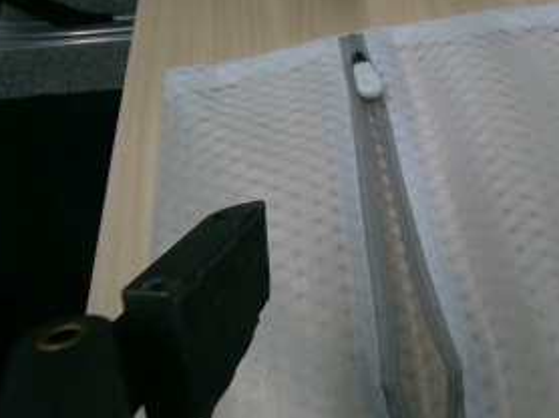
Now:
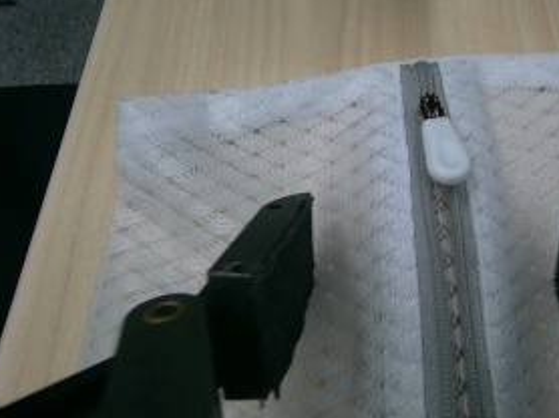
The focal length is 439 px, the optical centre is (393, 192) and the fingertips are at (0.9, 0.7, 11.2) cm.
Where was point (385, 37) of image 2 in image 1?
[328, 22]
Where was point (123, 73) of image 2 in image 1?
[156, 59]
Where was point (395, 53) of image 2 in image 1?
[336, 31]
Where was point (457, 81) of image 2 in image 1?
[375, 42]
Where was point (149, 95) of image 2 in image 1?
[177, 69]
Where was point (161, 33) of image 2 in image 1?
[179, 31]
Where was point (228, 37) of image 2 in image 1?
[224, 31]
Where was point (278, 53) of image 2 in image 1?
[259, 36]
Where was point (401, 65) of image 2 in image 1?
[339, 37]
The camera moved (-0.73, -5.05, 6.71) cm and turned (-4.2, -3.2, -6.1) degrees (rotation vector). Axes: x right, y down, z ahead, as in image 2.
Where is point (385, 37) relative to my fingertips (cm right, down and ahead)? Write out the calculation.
In image 1: (328, 22)
Lens distortion: small
Without the rotation = (328, 22) rotated by (4.2, 3.2, 6.1) degrees = (372, -20)
Shift in y = -20 - 37 = -57 px
Pixels from centre = -20 - 192 = -212 px
Depth = (focal length * move down - pixels from centre * move ahead) / shift = (439 * (-5.05) - (-212) * 6.71) / (-57) = (-2216.95 - (-1422.52)) / (-57) = -794.43 / (-57) = 13.9 cm
Right of the camera = (x - centre x) * depth / focal length = (385 - 393) * 13.9 / 439 = -0.3 cm
Down from the camera = (y - centre y) * depth / focal length = (37 - 192) * 13.9 / 439 = -4.9 cm
Offset = (right, down, depth) - fingertips = (-0.3, -4.9, 13.9) - (0.9, 0.7, 11.2) = (-1.2, -5.6, 2.7) cm
Is that point where the fingertips would close? no
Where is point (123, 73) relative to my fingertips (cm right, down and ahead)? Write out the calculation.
In image 1: (156, 59)
Lens distortion: small
Without the rotation = (156, 59) rotated by (4.2, 3.2, 6.1) degrees = (198, 4)
Shift in x = 198 - 123 = 75 px
Pixels from centre = 198 - 393 = -195 px
Depth = (focal length * move right - pixels from centre * move ahead) / shift = (439 * (-0.73) - (-195) * 6.71) / 75 = (-320.47 - (-1308.45)) / 75 = 987.98 / 75 = 13.2 cm
Right of the camera = (x - centre x) * depth / focal length = (123 - 393) * 13.2 / 439 = -8.1 cm
Down from the camera = (y - centre y) * depth / focal length = (73 - 192) * 13.2 / 439 = -3.6 cm
Offset = (right, down, depth) - fingertips = (-8.1, -3.6, 13.2) - (0.9, 0.7, 11.2) = (-9.0, -4.3, 2.0) cm
Is that point where the fingertips would close? no
